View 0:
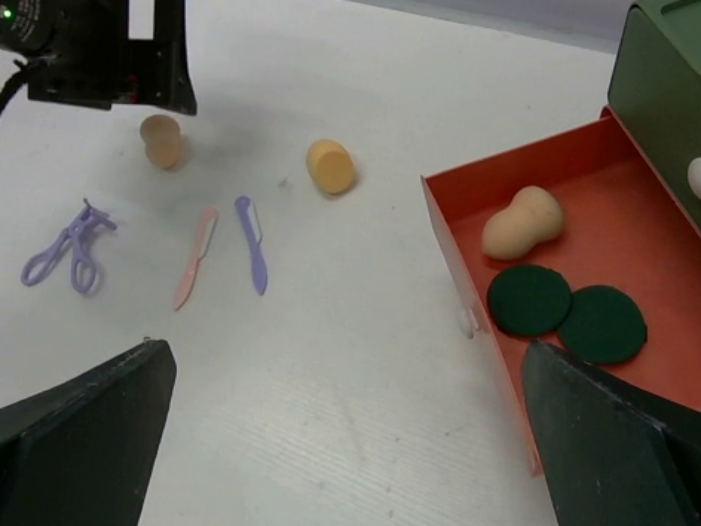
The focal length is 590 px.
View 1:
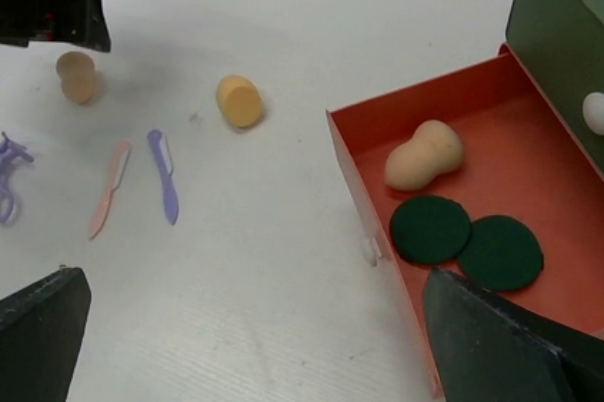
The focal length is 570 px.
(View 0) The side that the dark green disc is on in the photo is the right.
